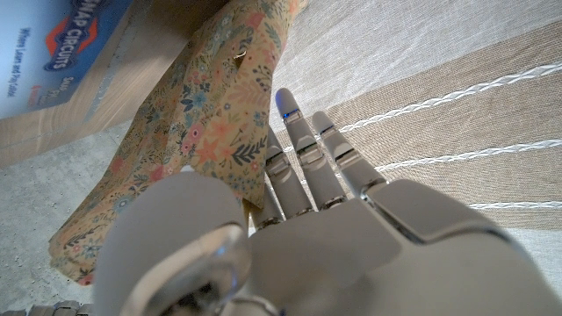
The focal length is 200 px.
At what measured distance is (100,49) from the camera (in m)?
0.14

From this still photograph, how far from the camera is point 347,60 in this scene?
0.39m

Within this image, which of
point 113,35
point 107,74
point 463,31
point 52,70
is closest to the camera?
point 52,70

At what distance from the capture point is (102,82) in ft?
1.15

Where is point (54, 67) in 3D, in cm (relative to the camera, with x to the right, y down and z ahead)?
(-14.8, -5.9, 13.0)

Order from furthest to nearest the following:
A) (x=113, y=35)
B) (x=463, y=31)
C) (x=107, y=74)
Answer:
1. (x=107, y=74)
2. (x=463, y=31)
3. (x=113, y=35)

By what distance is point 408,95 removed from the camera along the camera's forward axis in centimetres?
35.9

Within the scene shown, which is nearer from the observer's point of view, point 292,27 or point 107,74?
point 107,74

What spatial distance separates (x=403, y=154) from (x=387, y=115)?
0.282ft

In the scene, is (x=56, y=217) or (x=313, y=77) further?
(x=56, y=217)

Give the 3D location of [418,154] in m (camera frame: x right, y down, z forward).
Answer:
(0.286, -0.017, 0.395)

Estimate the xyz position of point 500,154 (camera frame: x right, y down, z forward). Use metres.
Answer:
(0.379, -0.014, 0.330)

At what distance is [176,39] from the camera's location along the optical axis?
0.34 metres

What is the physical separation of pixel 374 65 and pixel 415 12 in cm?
8.4

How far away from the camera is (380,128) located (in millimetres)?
408

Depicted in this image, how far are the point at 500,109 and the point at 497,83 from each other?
0.126 ft

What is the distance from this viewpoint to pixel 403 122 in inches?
15.09

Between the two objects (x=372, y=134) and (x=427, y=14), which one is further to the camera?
(x=372, y=134)

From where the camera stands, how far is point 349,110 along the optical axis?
0.42 metres

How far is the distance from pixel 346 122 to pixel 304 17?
21.6 cm

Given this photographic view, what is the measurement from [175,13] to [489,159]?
0.55m

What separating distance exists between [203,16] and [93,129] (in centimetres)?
56.4

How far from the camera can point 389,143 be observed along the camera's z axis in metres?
0.41
